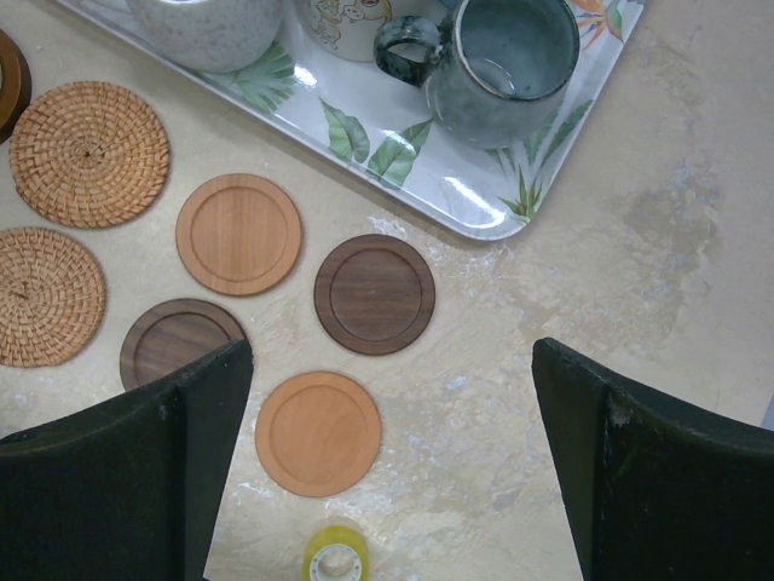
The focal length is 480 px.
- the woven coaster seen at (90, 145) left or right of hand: Left
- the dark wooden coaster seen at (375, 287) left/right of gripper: Left
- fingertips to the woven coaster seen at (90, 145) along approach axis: 214 mm
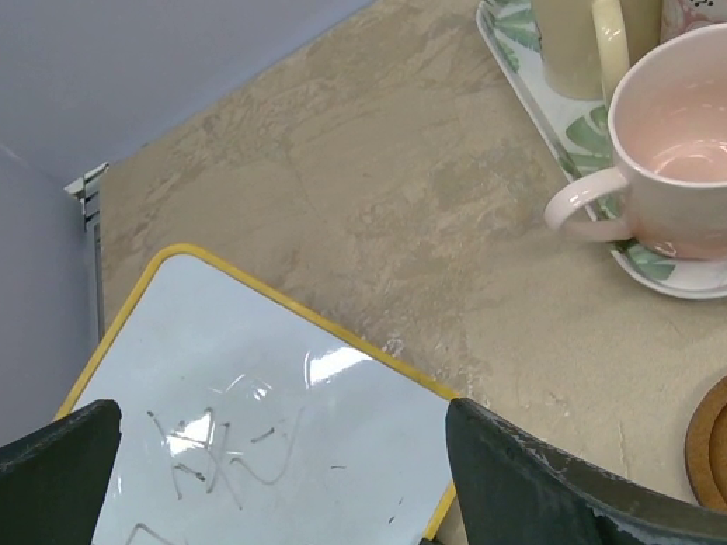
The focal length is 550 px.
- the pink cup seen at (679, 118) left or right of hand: Right
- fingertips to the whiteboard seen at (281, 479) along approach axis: 54 mm
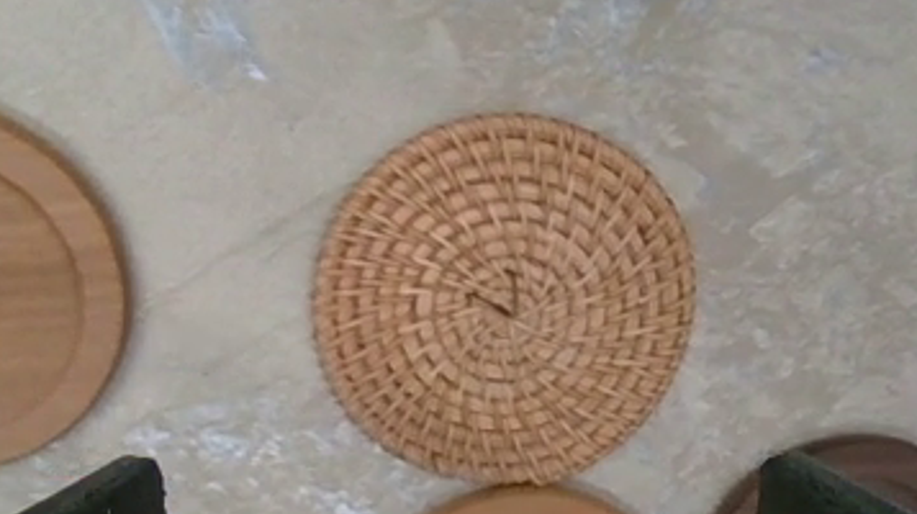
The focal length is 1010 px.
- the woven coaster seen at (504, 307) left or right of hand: Right
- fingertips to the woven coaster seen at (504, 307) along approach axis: 93 mm
